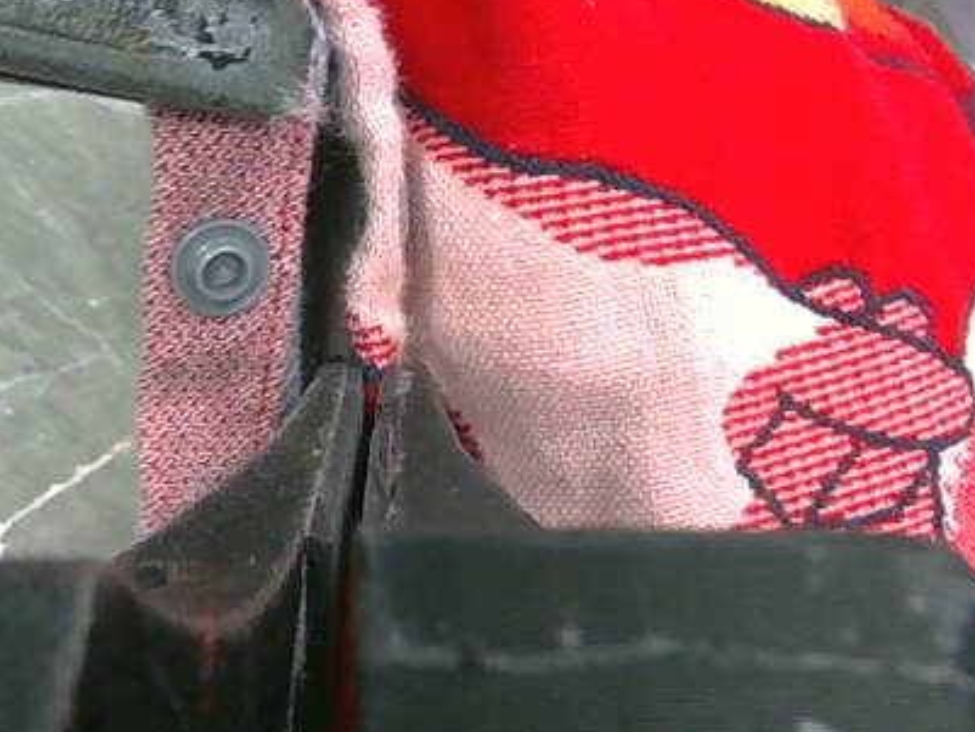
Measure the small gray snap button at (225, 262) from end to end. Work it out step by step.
Actual span ≈ 1.1 cm
Endpoints: (187, 301), (254, 233)
Span in the image = √((254 - 187)² + (301 - 233)²) = 95 px
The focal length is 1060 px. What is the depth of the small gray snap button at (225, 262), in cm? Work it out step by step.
Depth = focal length · actual span / span in the image = 1060 · 1.1 / 95 = 12.3 cm
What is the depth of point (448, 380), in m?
0.14
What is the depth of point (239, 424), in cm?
12.4
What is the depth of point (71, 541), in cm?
35.4
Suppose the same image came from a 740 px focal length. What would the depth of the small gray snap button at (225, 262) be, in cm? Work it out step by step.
Depth = focal length · actual span / span in the image = 740 · 1.1 / 95 = 8.6 cm
